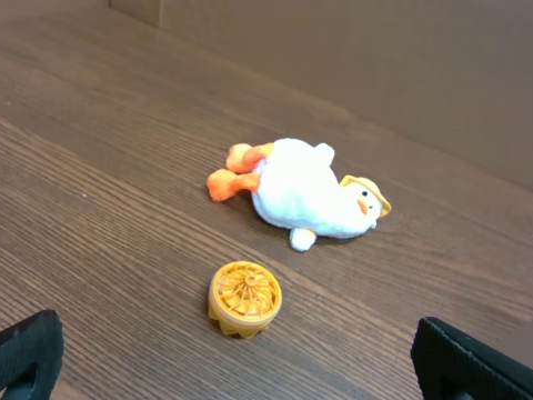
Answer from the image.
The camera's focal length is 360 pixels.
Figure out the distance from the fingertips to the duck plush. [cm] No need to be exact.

23 centimetres

